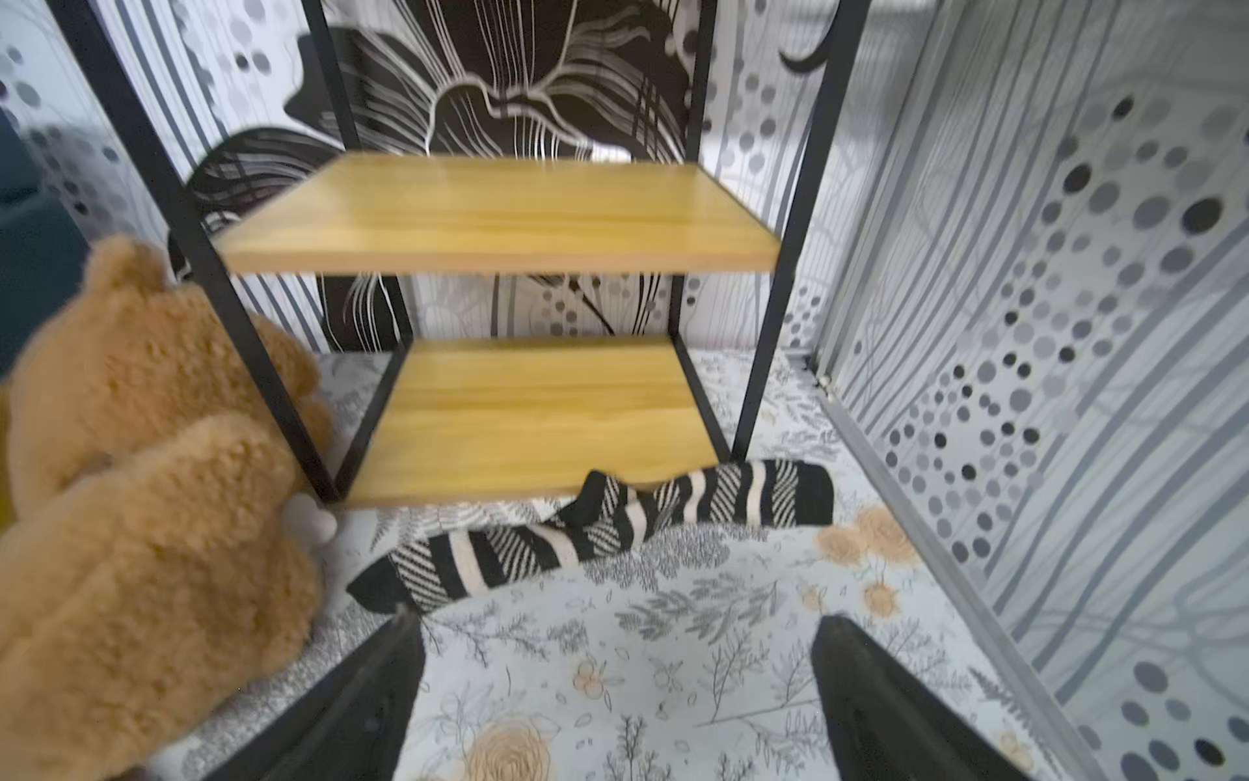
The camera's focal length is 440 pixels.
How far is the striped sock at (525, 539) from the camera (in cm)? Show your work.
Actual span: about 31.8 cm
Edges: (355, 576), (829, 474)
Span in the image = sqrt((829 - 355)^2 + (576 - 474)^2) = 485 px
Distance = focal length * actual span / span in the image = 440 * 31.8 / 485 = 28.8 cm
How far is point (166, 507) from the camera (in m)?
0.172
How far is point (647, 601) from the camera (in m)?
0.272
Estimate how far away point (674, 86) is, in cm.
41.1
